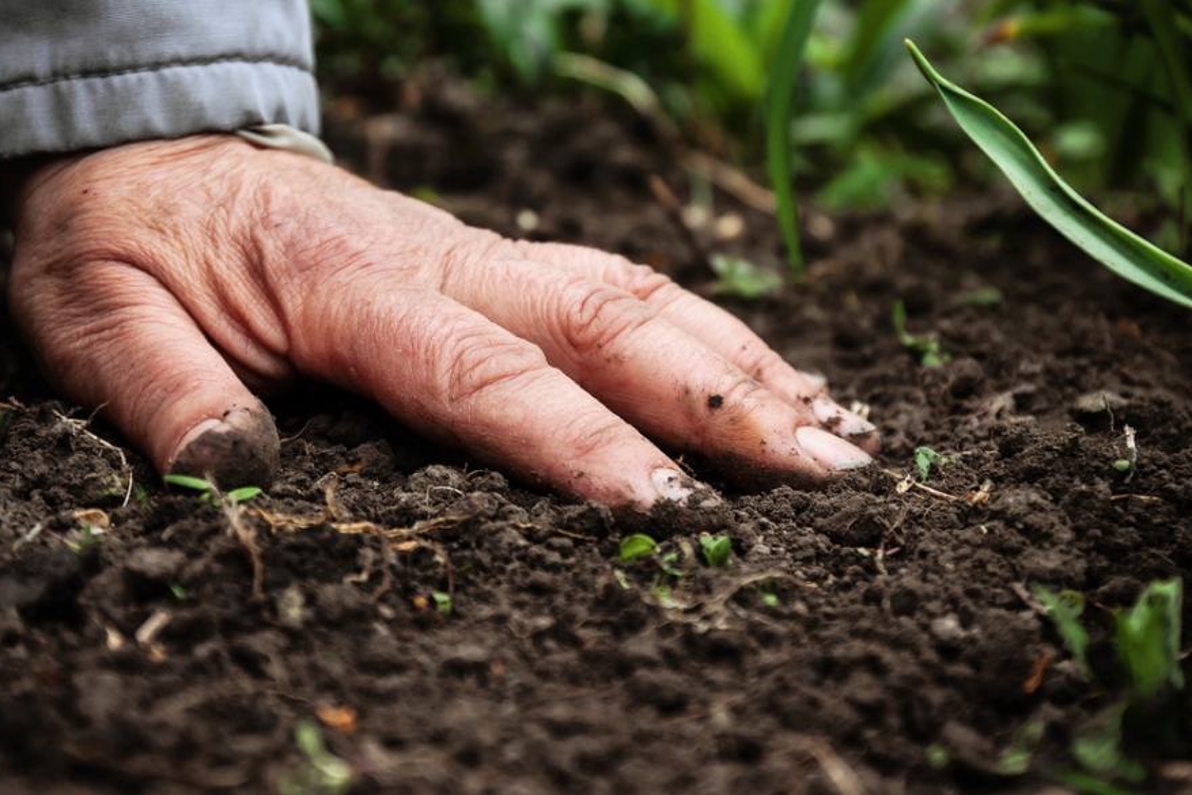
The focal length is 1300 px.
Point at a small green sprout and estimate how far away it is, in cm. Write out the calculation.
Position in the image: (211, 489)
Endpoints: (163, 479), (258, 493)
Apparent span = √((258 - 163)² + (493 - 479)²) = 96 px
True span ≈ 2.0 cm
Distance = focal length × true span / apparent span = 1300 × 2.0 / 96 = 27.1 cm
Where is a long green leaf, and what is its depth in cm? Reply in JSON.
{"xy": [1092, 220], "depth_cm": 27.5}
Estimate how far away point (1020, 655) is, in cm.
24.1
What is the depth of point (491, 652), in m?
0.24
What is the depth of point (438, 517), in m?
0.28
